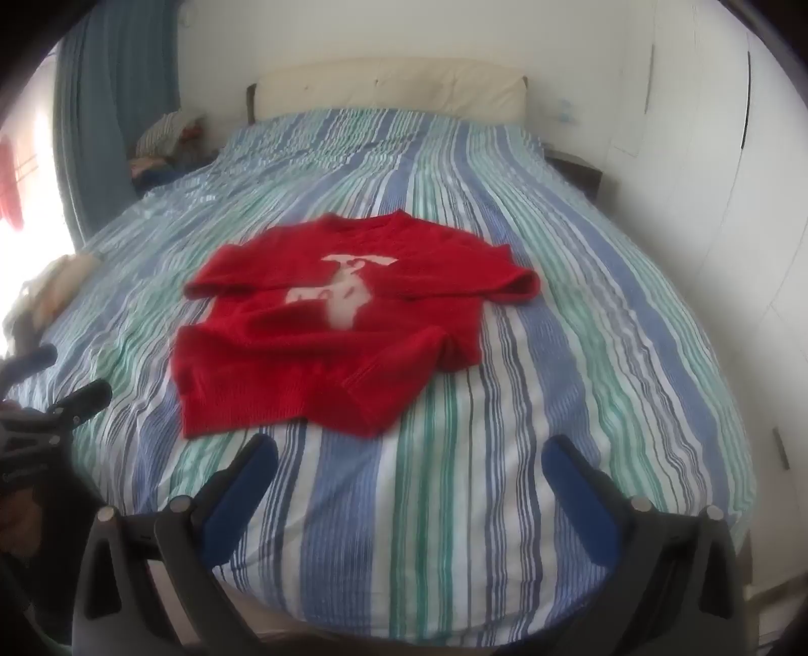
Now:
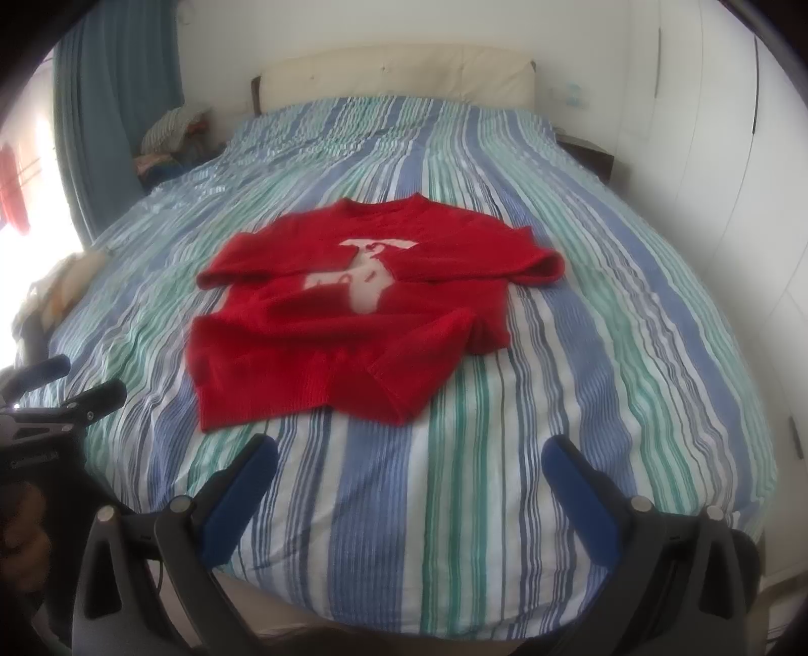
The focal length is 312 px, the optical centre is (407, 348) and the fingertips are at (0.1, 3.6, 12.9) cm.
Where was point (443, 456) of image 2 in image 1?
[411, 468]
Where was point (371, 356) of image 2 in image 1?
[345, 371]
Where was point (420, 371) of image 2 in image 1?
[391, 386]
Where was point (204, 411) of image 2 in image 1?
[186, 419]
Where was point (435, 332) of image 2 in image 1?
[407, 349]
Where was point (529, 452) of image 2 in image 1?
[496, 468]
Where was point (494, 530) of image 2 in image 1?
[460, 541]
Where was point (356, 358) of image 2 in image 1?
[332, 372]
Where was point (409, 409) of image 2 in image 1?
[380, 423]
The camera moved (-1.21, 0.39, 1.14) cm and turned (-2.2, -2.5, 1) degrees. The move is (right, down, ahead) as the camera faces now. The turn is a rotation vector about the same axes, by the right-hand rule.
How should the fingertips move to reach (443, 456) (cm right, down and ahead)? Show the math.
In image 1: (411, 468)
Lens distortion: small
Corrected for the turn = (411, 468) rotated by (2.2, 2.5, -1) degrees = (426, 454)
Shift in x = 426 - 443 = -17 px
Pixels from centre = 426 - 407 = 19 px
Depth = (focal length * move right - pixels from centre * move ahead) / shift = (312 * (-1.21) - 19 * 1.14) / (-17) = (-377.52 - 21.66) / (-17) = -399.18 / (-17) = 23.5 cm
Right of the camera ≈ 2.9 cm
Down from the camera ≈ 8.5 cm
Offset = (right, down, depth) - fingertips = (2.9, 8.5, 23.5) - (0.1, 3.6, 12.9) = (2.8, 4.9, 10.6) cm
Between the fingers? no
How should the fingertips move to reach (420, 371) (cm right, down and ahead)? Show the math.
In image 1: (391, 386)
Lens distortion: small
Corrected for the turn = (391, 386) rotated by (2.2, 2.5, -1) degrees = (405, 374)
Shift in x = 405 - 420 = -15 px
Pixels from centre = 405 - 407 = -2 px
Depth = (focal length * move right - pixels from centre * move ahead) / shift = (312 * (-1.21) - (-2) * 1.14) / (-15) = (-377.52 - (-2.28)) / (-15) = -375.24 / (-15) = 25.0 cm
Right of the camera = (x - centre x) * depth / focal length = (420 - 407) * 25.0 / 312 = 1.0 cm
Down from the camera = (y - centre y) * depth / focal length = (371 - 348) * 25.0 / 312 = 1.8 cm
Offset = (right, down, depth) - fingertips = (1.0, 1.8, 25.0) - (0.1, 3.6, 12.9) = (0.9, -1.8, 12.1) cm
Between the fingers? no
